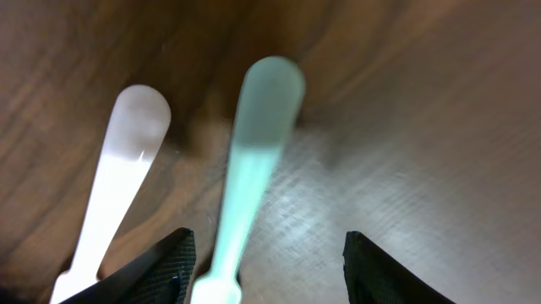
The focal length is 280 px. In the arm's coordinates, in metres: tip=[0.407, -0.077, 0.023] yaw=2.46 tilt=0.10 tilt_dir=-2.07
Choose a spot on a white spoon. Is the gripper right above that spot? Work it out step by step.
White spoon: pixel (139, 119)
Going straight down, the gripper lands at: (269, 202)
Offset right in the picture ≈ -0.055 m
Offset up in the picture ≈ 0.039 m
Picture right, in the arm's axes = (cos(yaw), sin(yaw)) = (cos(2.46), sin(2.46)) = (-0.777, 0.630)
Picture up, in the arm's axes = (-sin(yaw), cos(yaw)) = (-0.630, -0.777)
Move = offset right × picture right + offset up × picture up = -0.055 × (-0.777, 0.630) + 0.039 × (-0.630, -0.777) = (0.018, -0.065) m
Target = tip + move = (0.407, -0.077) + (0.018, -0.065) = (0.425, -0.142) m
Distance to move = √(0.018² + (-0.065)²) = 0.067 m
Lined up (within 0.02 m)? 0.067 ≥ 0.02, so no
